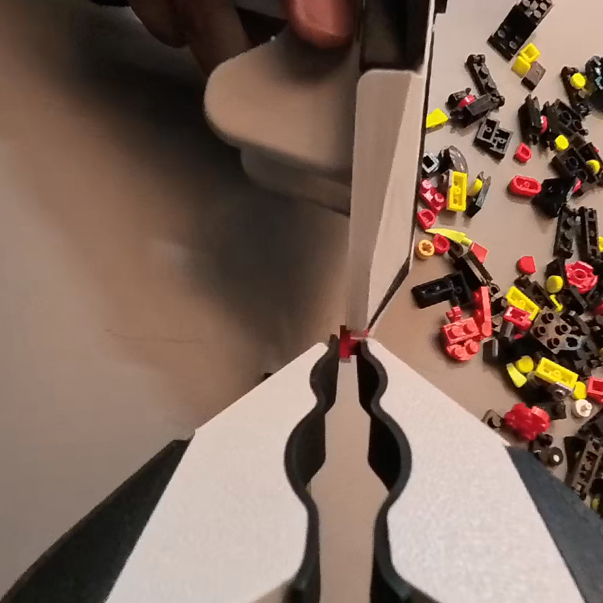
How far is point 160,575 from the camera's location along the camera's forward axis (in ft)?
0.221

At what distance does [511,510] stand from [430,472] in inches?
0.57

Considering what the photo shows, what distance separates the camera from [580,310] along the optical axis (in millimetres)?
232

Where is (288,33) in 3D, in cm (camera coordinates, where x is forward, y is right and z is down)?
(15.1, -0.1, -6.6)

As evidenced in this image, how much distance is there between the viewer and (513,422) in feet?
0.654

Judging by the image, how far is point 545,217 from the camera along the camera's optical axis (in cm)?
25.7

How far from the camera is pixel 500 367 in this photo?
0.706 ft

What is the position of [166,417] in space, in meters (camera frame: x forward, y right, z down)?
(0.172, -0.043, 0.040)

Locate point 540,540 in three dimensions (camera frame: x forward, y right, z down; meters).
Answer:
(0.068, 0.035, 0.035)

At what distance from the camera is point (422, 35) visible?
0.129 m

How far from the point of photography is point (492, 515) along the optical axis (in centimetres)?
7.3

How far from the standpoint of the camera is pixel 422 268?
0.738ft

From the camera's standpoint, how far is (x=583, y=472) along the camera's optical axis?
7.76 inches
